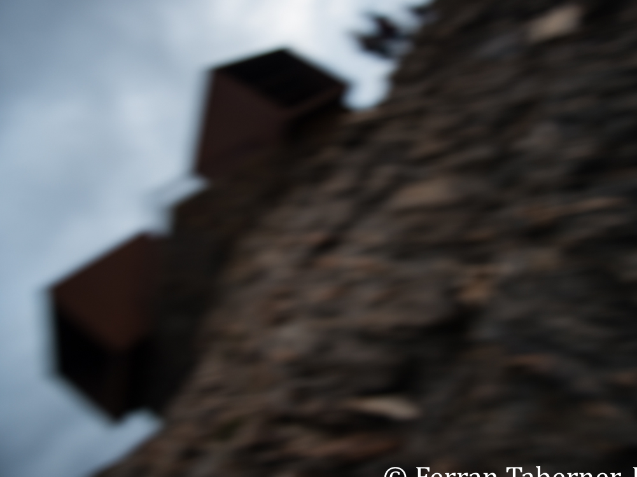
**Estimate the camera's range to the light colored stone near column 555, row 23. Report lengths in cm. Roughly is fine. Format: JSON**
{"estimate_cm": 267}

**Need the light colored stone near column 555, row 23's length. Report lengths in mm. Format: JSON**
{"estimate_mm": 320}

